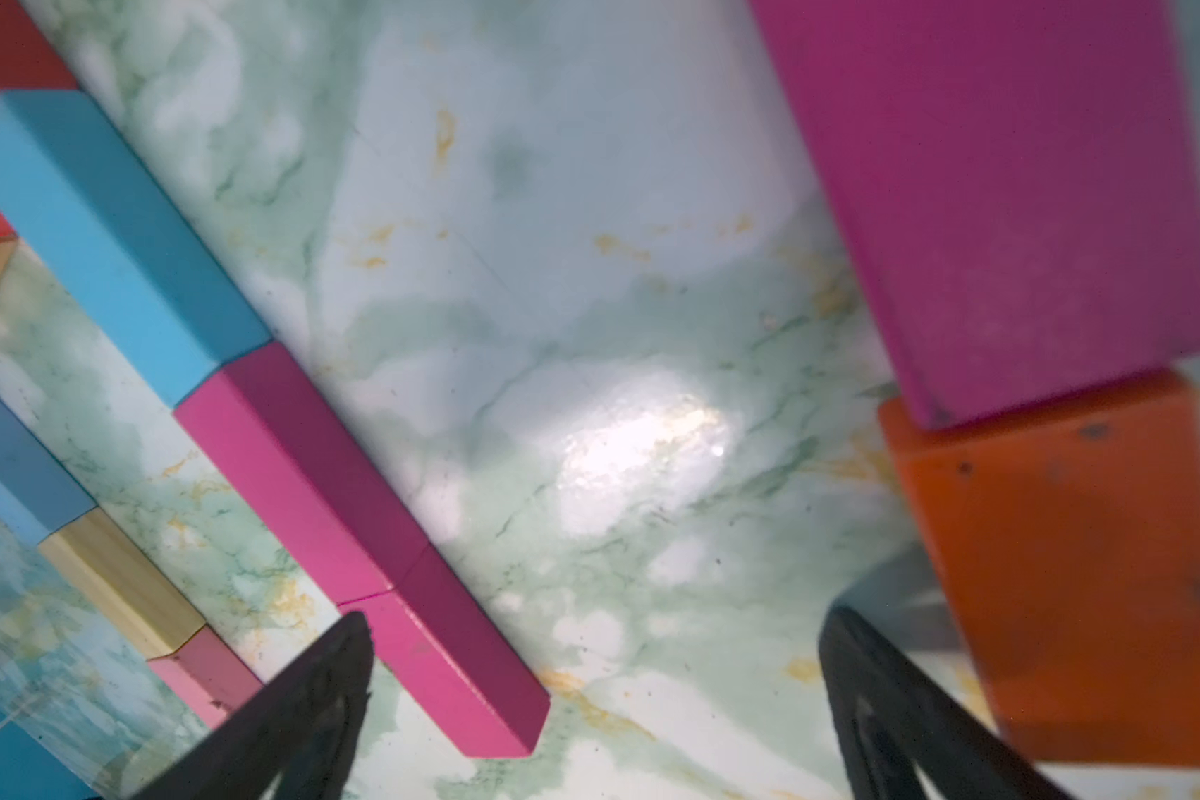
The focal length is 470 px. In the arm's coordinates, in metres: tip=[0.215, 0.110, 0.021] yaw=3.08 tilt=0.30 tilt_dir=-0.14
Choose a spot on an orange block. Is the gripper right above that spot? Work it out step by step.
Orange block: pixel (1062, 504)
Where the gripper would land: (610, 573)
Gap right in the image ≈ 0.060 m
Gap up in the image ≈ 0.047 m
Image right, in the arm's axes = (cos(yaw), sin(yaw)) = (cos(3.08), sin(3.08)) = (-0.998, 0.062)
Image up, in the arm's axes = (-sin(yaw), cos(yaw)) = (-0.062, -0.998)
Move = gap right × image right + gap up × image up = 0.060 × (-0.998, 0.062) + 0.047 × (-0.062, -0.998) = (-0.063, -0.043) m
New position = tip + move = (0.215, 0.110) + (-0.063, -0.043) = (0.152, 0.067) m
Length of the move = √((-0.063)² + (-0.043)²) = 0.076 m
Lined up (within 0.02 m)? 0.076 ≥ 0.02, so no
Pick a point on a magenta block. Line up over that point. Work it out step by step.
Magenta block: pixel (258, 419)
Where the gripper would land: (610, 573)
Gap right in the image ≈ -0.075 m
Gap up in the image ≈ 0.033 m
Image right, in the arm's axes = (cos(yaw), sin(yaw)) = (cos(3.08), sin(3.08)) = (-0.998, 0.062)
Image up, in the arm's axes = (-sin(yaw), cos(yaw)) = (-0.062, -0.998)
Move = gap right × image right + gap up × image up = -0.075 × (-0.998, 0.062) + 0.033 × (-0.062, -0.998) = (0.073, -0.038) m
New position = tip + move = (0.215, 0.110) + (0.073, -0.038) = (0.288, 0.072) m
Length of the move = √(0.073² + (-0.038)²) = 0.082 m
Lined up before the move (within 0.02 m)? 0.082 ≥ 0.02, so no
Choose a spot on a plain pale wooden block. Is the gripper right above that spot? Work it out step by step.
Plain pale wooden block: pixel (93, 554)
Where the gripper would land: (610, 573)
Gap right in the image ≈ -0.197 m
Gap up in the image ≈ -0.049 m, after correcting for the viewing angle (in raw pixels, the point is above the landing spot)
Image right, in the arm's axes = (cos(yaw), sin(yaw)) = (cos(3.08), sin(3.08)) = (-0.998, 0.062)
Image up, in the arm's axes = (-sin(yaw), cos(yaw)) = (-0.062, -0.998)
Move = gap right × image right + gap up × image up = -0.197 × (-0.998, 0.062) + (-0.049) × (-0.062, -0.998) = (0.200, 0.037) m
New position = tip + move = (0.215, 0.110) + (0.200, 0.037) = (0.415, 0.147) m
Length of the move = √(0.200² + 0.037²) = 0.203 m
Lined up (within 0.02 m)? 0.203 ≥ 0.02, so no
